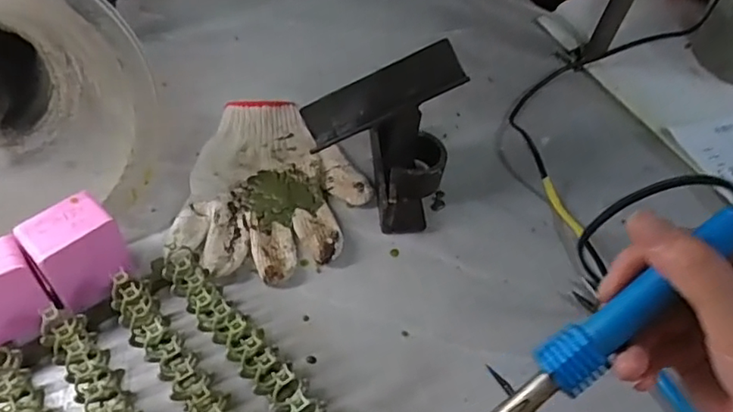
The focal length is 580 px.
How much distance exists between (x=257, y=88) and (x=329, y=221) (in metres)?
0.224

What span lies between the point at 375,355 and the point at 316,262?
0.294ft

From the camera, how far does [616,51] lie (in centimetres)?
67.0

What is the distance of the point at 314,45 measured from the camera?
684 mm

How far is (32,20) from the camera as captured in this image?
0.422 metres

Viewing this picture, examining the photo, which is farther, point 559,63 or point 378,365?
point 559,63

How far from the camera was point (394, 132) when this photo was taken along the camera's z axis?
47.7cm

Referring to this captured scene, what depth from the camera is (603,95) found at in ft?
2.149

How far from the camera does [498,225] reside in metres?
0.510

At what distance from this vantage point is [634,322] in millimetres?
261

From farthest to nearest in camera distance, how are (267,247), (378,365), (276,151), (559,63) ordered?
(559,63), (276,151), (267,247), (378,365)

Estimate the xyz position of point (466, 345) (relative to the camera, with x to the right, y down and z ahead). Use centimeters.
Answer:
(7.4, 10.3, 42.5)

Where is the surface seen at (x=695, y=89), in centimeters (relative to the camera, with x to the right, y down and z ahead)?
(37.0, -13.1, 64.8)

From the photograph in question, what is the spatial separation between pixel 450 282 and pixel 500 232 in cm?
7.8

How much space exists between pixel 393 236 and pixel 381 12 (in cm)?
36.4

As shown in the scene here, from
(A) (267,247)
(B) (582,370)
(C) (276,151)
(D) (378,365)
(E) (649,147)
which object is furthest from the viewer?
(E) (649,147)

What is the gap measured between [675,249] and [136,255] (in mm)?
375

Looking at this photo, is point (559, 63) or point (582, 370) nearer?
point (582, 370)

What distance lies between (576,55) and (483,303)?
415 millimetres

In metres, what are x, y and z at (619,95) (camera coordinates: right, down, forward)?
(0.286, -0.124, 0.650)

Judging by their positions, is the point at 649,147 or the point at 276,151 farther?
the point at 649,147

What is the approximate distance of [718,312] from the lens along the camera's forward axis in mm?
243

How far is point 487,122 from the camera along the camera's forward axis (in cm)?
59.8
